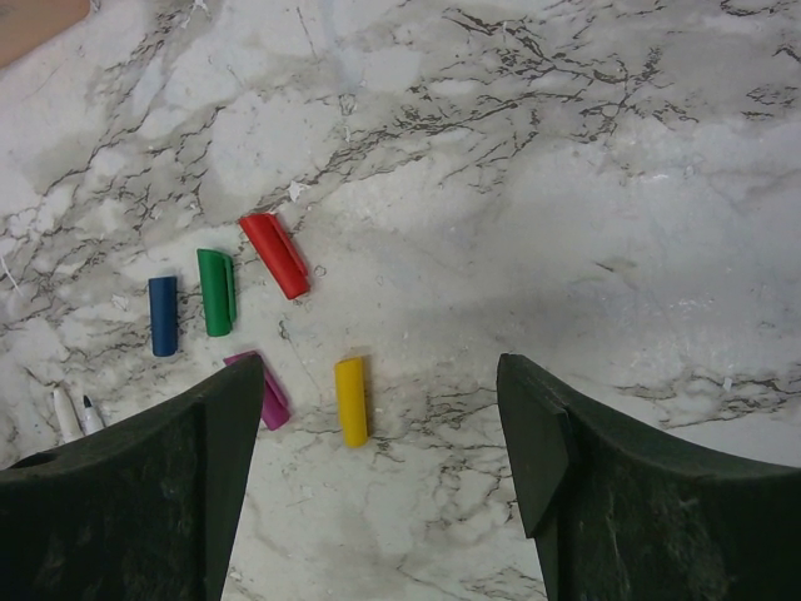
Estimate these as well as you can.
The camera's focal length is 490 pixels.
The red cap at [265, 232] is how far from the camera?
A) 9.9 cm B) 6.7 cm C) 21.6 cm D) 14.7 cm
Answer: C
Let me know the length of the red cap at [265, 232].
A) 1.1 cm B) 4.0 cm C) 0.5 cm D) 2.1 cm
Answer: B
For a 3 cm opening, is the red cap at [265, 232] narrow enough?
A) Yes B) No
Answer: A
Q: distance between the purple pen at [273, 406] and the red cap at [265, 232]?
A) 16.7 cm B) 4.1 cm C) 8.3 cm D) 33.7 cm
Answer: C
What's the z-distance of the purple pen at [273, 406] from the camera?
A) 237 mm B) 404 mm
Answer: A
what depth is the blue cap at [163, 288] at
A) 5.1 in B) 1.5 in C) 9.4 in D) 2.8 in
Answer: C
